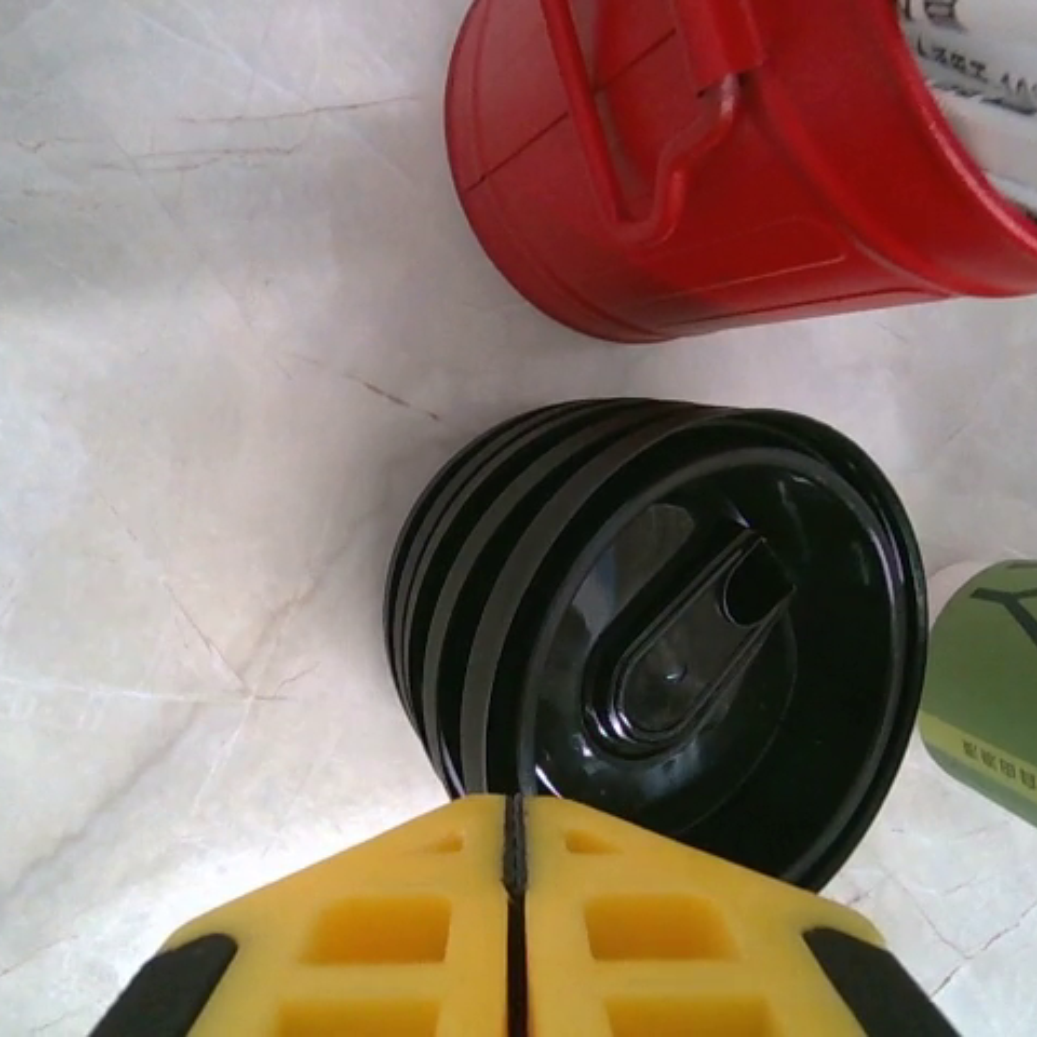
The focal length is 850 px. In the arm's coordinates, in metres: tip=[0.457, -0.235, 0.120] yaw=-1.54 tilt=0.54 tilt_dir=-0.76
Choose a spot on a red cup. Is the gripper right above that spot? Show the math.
Red cup: pixel (681, 167)
Going straight down, the gripper lands at: (334, 652)
Gap right in the image ≈ 0.027 m
Gap up in the image ≈ 0.078 m
Image right, in the arm's axes = (cos(yaw), sin(yaw)) = (cos(-1.54), sin(-1.54)) = (0.031, -1.000)
Image up, in the arm's axes = (-sin(yaw), cos(yaw)) = (1.000, 0.031)
Move = gap right · image right + gap up · image up = 0.027 · (0.031, -1.000) + 0.078 · (1.000, 0.031) = (0.079, -0.025) m
Target = tip + move = (0.457, -0.235) + (0.079, -0.025) = (0.536, -0.260) m
Length of the move = √(0.079² + (-0.025)²) = 0.083 m
Lined up (within 0.02 m)? 0.083 ≥ 0.02, so no
